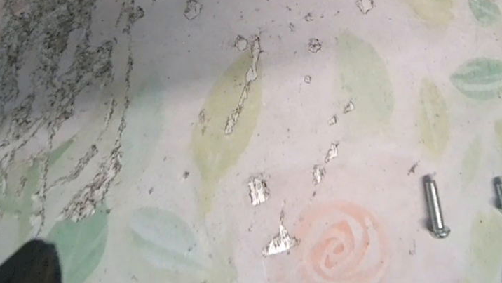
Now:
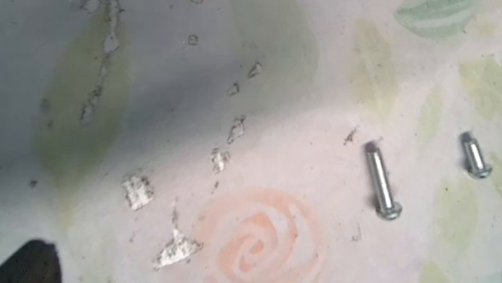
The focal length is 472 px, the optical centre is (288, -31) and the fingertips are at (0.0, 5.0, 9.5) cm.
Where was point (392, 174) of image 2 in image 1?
[442, 203]
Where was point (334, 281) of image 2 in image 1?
out of view
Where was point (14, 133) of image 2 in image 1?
[178, 133]
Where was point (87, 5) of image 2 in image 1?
[239, 44]
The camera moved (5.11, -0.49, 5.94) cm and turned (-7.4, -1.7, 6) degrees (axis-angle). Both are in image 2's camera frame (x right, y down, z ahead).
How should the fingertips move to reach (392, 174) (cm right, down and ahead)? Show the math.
In image 1: (442, 203)
Lens distortion: small
Corrected for the turn = (442, 203) rotated by (7.4, 1.7, -6) degrees = (469, 116)
Parallax in x = 469 - 392 = 77 px
Pixels from centre = 469 - 288 = 181 px
Depth = (focal length × move right - pixels from centre × move ahead) / parallax = (472 × 5.11 - 181 × 5.94) / 77 = (2411.92 - 1075.14) / 77 = 1336.78 / 77 = 17.4 cm
Right of the camera ≈ 3.8 cm
Down from the camera ≈ 7.0 cm
Offset = (right, down, depth) - fingertips = (3.8, 7.0, 17.4) - (0.0, 5.0, 9.5) = (3.8, 2.0, 7.9) cm
Between the fingers? no
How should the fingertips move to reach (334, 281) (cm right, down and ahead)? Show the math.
In image 1: out of view, so can't triangulate
Depth by eye ≈ 17.5 cm
Right of the camera ≈ 1.7 cm
Down from the camera ≈ 10.8 cm
Offset = (right, down, depth) - fingertips = (1.7, 10.8, 17.5) - (0.0, 5.0, 9.5) = (1.7, 5.8, 8.0) cm
Between the fingers? no
